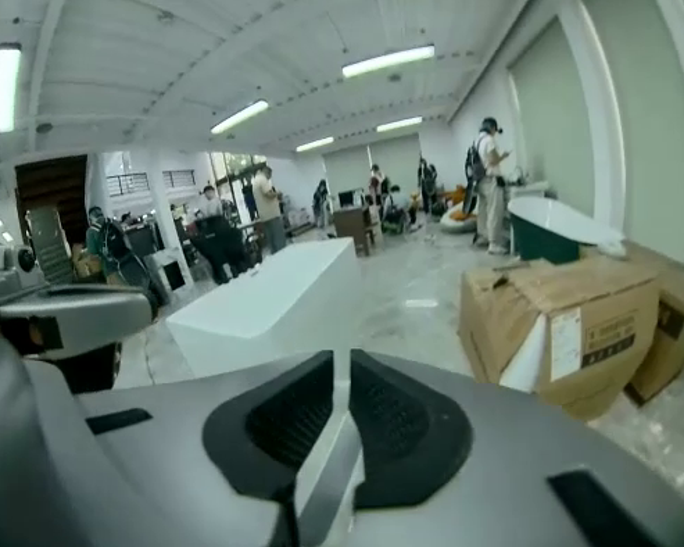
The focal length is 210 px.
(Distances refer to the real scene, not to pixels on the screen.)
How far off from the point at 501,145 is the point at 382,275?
3028mm

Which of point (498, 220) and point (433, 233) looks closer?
point (498, 220)

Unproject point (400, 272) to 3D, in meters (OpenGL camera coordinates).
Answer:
(0.676, 0.002, -2.384)

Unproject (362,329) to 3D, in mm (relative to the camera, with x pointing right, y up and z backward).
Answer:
(159, -433, -1593)

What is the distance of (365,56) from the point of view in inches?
77.35

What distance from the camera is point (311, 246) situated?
1.97 metres

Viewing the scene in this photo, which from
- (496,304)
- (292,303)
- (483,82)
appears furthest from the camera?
(483,82)

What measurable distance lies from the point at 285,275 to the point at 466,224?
10.455ft

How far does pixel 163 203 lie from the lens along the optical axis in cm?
280.0

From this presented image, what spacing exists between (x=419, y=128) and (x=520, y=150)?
2987 mm

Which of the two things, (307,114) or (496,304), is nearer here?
(496,304)

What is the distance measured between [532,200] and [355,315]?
220.2 centimetres

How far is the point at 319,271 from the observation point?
1282mm

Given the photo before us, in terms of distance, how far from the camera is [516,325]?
0.53 metres

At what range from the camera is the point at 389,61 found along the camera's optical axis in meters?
1.75

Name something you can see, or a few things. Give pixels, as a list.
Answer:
- handle (326, 478)

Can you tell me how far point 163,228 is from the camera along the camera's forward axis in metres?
2.88

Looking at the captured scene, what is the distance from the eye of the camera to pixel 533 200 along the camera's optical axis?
5.510ft
